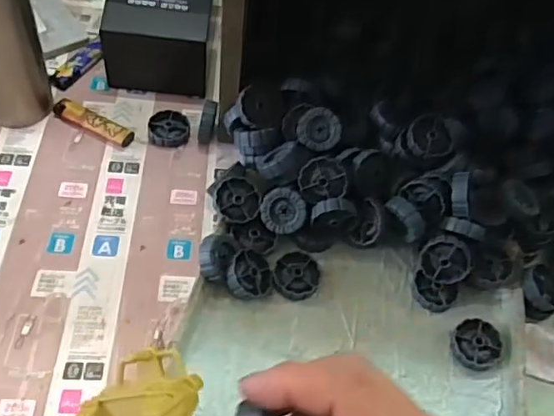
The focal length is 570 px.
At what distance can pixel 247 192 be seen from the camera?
475 millimetres

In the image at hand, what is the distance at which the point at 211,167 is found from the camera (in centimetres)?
53.5

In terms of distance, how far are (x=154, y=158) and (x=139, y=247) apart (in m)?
0.097

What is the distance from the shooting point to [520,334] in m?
0.444

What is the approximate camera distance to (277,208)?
46.8 centimetres

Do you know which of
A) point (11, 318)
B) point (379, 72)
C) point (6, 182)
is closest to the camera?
point (11, 318)

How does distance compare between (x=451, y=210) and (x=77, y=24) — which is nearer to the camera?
(x=451, y=210)

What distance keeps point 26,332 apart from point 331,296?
9.17 inches

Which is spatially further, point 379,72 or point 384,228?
point 379,72

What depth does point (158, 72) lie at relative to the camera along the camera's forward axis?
1.879 ft

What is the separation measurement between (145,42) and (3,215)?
0.205 m

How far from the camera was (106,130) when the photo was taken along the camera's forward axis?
0.534 m

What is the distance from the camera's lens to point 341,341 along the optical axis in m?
0.440

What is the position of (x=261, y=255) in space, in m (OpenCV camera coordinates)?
(-0.013, 0.039, 0.464)

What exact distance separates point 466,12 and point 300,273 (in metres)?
0.343

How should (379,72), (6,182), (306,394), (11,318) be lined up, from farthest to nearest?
1. (379,72)
2. (6,182)
3. (11,318)
4. (306,394)

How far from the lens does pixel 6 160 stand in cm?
51.5

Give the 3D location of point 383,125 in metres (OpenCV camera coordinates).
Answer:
(0.094, -0.073, 0.500)

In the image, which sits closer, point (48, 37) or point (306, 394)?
point (306, 394)

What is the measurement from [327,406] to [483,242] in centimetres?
29.6

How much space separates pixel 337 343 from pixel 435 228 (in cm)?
12.4

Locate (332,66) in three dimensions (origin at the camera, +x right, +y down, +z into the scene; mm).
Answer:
(55, -138, 553)

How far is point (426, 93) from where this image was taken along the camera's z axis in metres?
0.557
